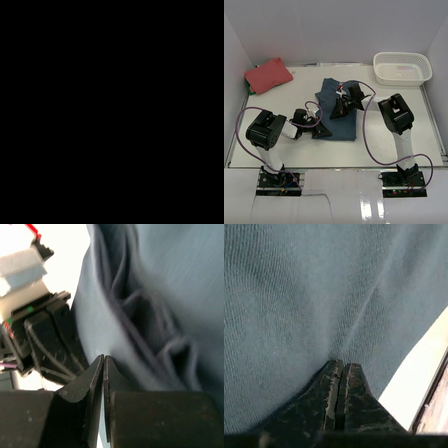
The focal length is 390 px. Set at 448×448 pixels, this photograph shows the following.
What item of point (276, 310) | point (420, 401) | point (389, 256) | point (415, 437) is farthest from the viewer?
point (420, 401)

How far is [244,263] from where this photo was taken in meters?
0.077

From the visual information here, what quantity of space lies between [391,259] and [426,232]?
3.8 centimetres

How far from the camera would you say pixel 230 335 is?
81mm

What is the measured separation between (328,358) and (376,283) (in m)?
0.037

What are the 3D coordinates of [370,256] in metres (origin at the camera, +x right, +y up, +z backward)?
(0.012, 0.029, -0.136)

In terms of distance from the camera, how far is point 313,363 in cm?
12.4

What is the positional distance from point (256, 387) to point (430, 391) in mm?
309

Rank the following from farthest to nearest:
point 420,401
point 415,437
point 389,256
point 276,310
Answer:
1. point 420,401
2. point 389,256
3. point 276,310
4. point 415,437

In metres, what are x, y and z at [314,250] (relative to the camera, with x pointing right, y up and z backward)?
(-0.005, 0.022, -0.100)

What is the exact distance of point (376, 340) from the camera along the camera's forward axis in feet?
0.553

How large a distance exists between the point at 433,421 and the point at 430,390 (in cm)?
6.8

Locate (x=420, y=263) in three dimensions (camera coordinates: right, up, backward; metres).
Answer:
(0.041, 0.035, -0.183)

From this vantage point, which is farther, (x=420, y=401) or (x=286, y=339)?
(x=420, y=401)

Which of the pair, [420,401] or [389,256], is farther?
[420,401]

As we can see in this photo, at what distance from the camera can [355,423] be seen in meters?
0.087

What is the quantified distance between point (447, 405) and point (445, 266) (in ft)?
1.216

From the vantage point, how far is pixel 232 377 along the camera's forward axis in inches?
3.40

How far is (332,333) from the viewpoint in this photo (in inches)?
5.20

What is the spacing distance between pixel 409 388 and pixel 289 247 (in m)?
0.228

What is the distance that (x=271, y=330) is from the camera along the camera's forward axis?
0.095 m

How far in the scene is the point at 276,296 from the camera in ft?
0.298
